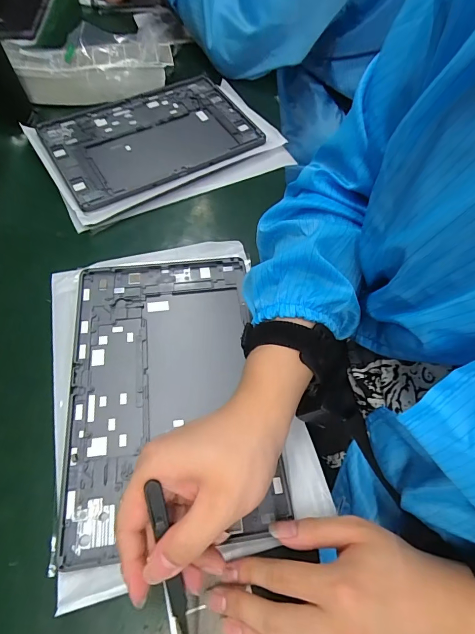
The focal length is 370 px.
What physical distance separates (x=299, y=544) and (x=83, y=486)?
16.4 centimetres

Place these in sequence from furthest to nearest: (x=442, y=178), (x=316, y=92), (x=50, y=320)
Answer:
(x=316, y=92), (x=50, y=320), (x=442, y=178)

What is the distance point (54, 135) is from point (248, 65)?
310 mm

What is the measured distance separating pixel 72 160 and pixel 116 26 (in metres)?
0.483

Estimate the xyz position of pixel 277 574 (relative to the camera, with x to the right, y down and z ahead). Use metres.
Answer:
(0.026, 0.167, 0.239)

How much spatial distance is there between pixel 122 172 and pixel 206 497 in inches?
15.58

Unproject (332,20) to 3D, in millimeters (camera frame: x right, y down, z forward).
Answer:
(146, -458, 566)

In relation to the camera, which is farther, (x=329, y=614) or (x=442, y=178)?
(x=329, y=614)

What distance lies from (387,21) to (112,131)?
492 mm

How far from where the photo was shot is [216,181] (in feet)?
1.502

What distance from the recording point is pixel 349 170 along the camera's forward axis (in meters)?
0.292

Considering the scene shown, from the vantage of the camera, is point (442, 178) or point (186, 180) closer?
point (442, 178)

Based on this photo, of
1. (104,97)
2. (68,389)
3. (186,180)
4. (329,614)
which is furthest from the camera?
(104,97)

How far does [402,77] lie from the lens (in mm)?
229

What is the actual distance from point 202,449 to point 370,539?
0.135 m

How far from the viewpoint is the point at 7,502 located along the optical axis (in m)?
0.277

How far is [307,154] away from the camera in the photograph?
762 mm

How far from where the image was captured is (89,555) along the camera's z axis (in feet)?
0.838

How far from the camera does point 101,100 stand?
0.538 m

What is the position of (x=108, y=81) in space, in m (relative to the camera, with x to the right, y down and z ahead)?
(-0.183, -0.336, 0.522)

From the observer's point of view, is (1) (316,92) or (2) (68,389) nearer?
(2) (68,389)

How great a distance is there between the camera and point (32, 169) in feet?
1.478

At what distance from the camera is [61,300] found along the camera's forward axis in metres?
0.364
